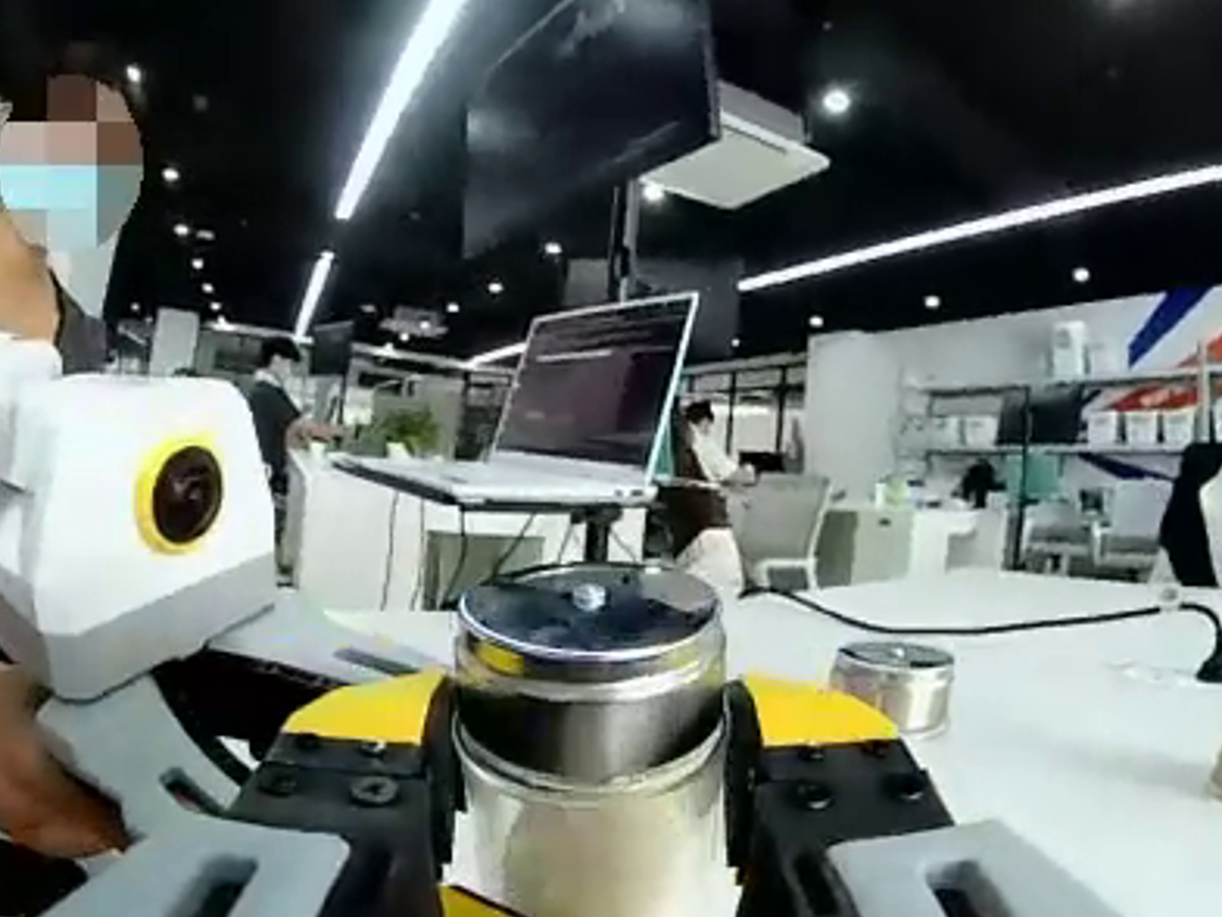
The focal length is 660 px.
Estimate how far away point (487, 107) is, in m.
1.071
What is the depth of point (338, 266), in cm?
604.1
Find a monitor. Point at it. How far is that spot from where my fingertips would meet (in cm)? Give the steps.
Where the fingertips would meet: at (646, 654), depth ≈ 12.8 cm
Monitor: at (603, 369), depth ≈ 85.6 cm
Ahead = object depth - fingertip depth = 85.6 - 12.8 = 72.8 cm
Right of the fingertips ≈ 0.4 cm
Down from the fingertips ≈ -7.5 cm
Total distance = sqrt(ahead^2 + right^2 + down^2) = sqrt(72.8^2 + 0.4^2 + (-7.5)^2) = 73.2 cm
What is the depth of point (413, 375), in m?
6.131
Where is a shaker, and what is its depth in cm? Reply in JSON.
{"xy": [587, 665], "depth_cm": 9.3}
